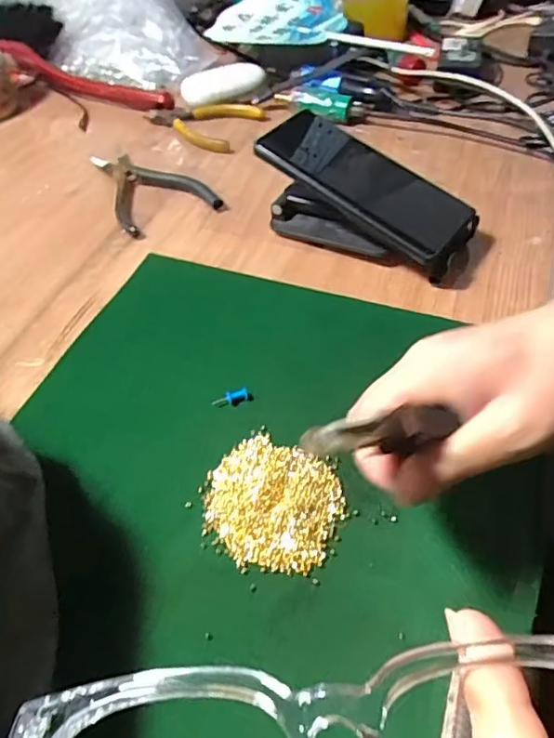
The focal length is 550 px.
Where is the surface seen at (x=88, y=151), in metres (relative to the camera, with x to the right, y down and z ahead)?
(-0.194, -0.225, 0.571)

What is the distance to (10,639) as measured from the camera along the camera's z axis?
0.755 feet

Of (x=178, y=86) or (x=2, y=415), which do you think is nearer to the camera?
(x=2, y=415)

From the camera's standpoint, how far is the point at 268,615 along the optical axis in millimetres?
268

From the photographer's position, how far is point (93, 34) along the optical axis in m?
0.66

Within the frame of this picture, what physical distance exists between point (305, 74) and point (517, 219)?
0.937 ft

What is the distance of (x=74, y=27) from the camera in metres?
0.70

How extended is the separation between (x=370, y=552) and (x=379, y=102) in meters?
0.46

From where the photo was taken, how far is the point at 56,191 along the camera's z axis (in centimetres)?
52.6

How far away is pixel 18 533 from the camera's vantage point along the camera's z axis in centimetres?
25.9

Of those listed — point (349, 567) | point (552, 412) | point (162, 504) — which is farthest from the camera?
point (162, 504)

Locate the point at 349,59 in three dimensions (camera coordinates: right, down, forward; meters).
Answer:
(0.076, -0.322, 0.575)

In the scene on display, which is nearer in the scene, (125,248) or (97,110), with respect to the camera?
(125,248)

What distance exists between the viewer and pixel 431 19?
736mm

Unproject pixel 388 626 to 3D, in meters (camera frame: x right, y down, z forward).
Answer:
(0.052, 0.121, 0.259)

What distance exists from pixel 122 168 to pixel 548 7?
0.60 metres

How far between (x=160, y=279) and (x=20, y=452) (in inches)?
7.31

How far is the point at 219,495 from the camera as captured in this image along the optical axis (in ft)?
1.00

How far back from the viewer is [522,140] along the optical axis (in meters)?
0.51

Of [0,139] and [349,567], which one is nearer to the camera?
[349,567]

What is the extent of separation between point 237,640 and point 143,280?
272mm

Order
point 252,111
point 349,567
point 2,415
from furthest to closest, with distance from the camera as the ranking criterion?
point 252,111
point 2,415
point 349,567

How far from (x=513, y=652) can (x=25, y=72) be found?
2.562 ft
